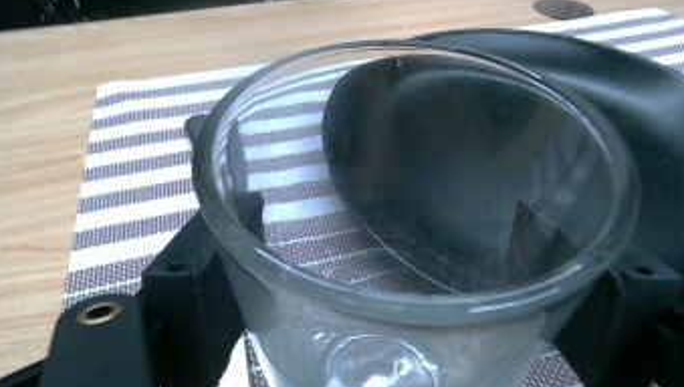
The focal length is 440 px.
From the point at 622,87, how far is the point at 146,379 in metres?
0.286

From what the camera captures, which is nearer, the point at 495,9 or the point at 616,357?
the point at 616,357

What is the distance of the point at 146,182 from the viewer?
0.715 feet

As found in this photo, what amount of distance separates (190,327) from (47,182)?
0.642 feet

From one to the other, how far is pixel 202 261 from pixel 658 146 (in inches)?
9.64

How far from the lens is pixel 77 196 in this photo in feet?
0.695

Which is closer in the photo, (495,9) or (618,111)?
(618,111)

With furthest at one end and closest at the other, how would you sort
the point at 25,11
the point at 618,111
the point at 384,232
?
1. the point at 25,11
2. the point at 618,111
3. the point at 384,232

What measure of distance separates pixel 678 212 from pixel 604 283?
163mm

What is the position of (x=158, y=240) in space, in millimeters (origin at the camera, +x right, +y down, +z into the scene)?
(-80, 21, 191)

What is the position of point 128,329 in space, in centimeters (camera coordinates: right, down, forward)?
(-3.0, 1.9, 6.1)

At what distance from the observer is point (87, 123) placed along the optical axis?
0.254 m

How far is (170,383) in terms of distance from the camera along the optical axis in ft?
0.235

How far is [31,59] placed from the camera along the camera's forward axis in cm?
30.9

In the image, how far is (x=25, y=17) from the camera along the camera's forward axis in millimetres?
1114

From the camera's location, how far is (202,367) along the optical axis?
0.234 ft

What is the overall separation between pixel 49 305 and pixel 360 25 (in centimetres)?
28.3

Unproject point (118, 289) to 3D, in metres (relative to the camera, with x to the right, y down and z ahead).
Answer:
(-0.089, 0.038, 0.174)

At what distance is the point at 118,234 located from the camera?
0.635ft

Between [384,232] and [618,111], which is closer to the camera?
[384,232]

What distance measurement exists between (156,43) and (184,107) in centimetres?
9.6

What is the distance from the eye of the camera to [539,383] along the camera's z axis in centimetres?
14.7

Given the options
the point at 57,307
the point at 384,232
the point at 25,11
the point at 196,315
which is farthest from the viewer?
the point at 25,11
